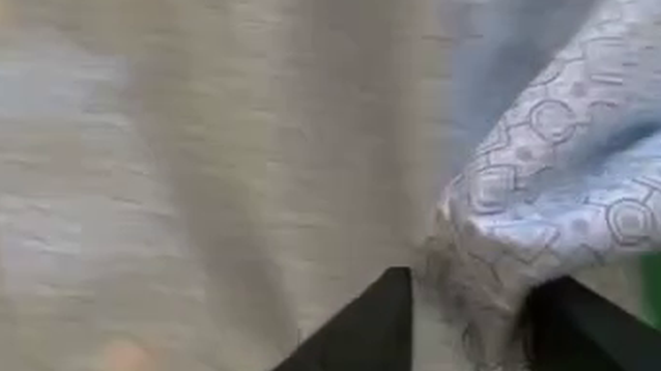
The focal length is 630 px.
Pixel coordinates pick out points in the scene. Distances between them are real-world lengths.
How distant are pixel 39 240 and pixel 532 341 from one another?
0.11m

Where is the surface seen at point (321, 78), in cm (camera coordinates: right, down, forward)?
(-0.1, -2.3, 13.8)

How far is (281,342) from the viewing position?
14.5 centimetres

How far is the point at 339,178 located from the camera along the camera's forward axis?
140mm

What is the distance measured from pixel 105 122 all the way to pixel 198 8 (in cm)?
3.6

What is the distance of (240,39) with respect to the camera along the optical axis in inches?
5.44

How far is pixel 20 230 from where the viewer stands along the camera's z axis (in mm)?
151

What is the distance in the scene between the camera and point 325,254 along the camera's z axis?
0.14m

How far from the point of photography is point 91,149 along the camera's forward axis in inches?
5.99

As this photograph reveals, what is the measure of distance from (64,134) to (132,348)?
53 mm

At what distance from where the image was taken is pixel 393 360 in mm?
77

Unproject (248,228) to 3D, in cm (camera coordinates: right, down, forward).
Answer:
(-1.8, 1.0, 14.3)

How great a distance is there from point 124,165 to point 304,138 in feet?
0.15

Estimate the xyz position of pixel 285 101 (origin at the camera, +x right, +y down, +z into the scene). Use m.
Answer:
(-0.009, -0.018, 0.139)

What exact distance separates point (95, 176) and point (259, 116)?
4.4 centimetres

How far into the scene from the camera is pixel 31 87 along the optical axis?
151 millimetres

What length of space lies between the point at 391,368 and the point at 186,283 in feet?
0.27

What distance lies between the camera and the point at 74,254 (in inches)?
5.93
